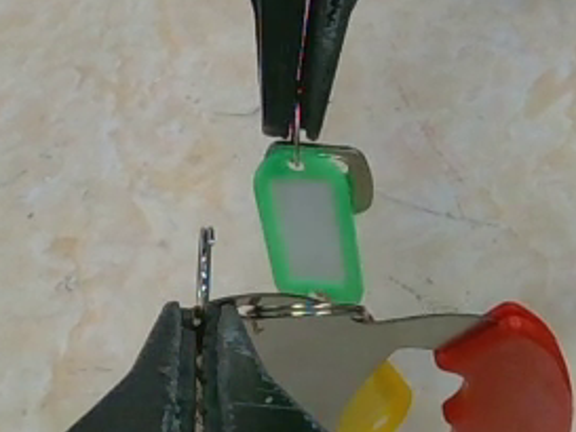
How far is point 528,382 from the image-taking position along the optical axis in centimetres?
18.4

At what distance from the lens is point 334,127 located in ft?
1.299

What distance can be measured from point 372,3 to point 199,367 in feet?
1.176

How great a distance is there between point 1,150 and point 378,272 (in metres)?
0.262

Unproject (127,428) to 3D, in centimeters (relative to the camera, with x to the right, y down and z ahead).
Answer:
(-1.8, 2.3, 8.9)

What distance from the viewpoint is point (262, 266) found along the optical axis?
1.175 ft

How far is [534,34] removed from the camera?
0.388 meters

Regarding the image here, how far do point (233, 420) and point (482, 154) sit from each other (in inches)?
11.04

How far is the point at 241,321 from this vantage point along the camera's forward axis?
0.139m

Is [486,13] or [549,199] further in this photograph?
[486,13]

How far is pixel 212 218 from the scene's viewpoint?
0.386 metres

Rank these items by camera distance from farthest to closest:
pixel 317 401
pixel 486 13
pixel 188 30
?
1. pixel 188 30
2. pixel 486 13
3. pixel 317 401

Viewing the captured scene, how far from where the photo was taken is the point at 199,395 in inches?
4.12

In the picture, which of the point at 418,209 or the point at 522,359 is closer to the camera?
the point at 522,359

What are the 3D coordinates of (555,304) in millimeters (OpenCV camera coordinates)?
(94, 31, 302)

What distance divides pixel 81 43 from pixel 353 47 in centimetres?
19.5

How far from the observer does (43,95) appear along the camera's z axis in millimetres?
502

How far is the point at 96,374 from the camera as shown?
1.152 ft

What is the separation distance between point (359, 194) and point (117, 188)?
0.254 m

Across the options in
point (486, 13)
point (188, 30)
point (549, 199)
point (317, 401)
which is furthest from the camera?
point (188, 30)

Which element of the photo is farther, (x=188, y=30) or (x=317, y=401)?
(x=188, y=30)

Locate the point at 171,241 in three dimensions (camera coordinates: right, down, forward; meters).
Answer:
(-0.055, 0.012, 0.385)

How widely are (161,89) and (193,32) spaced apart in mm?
47
